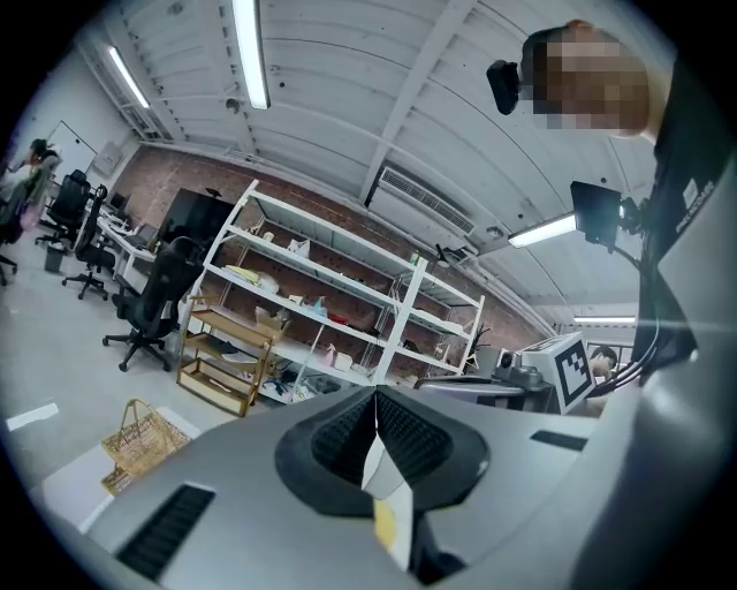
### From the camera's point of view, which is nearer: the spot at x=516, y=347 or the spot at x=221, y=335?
Out of the spot at x=516, y=347 and the spot at x=221, y=335, closest to the camera is the spot at x=221, y=335.

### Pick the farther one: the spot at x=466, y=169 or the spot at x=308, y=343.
Of the spot at x=466, y=169 and the spot at x=308, y=343, the one farther from the camera is the spot at x=308, y=343.

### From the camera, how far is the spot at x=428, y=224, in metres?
Seen from the camera, the spot at x=428, y=224 lies at a depth of 2.00 m.

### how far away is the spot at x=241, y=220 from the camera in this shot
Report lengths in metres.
From where the picture was taken, the spot at x=241, y=220 is about 1.91 m away.

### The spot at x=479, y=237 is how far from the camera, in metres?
From where the picture was taken, the spot at x=479, y=237 is about 2.25 m away.

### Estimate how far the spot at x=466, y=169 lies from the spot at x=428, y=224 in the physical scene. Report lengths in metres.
The segment joining the spot at x=428, y=224 and the spot at x=466, y=169 has a length of 0.76 m.

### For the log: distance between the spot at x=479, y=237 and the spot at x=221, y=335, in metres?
The straight-line distance between the spot at x=479, y=237 and the spot at x=221, y=335 is 3.68 m.

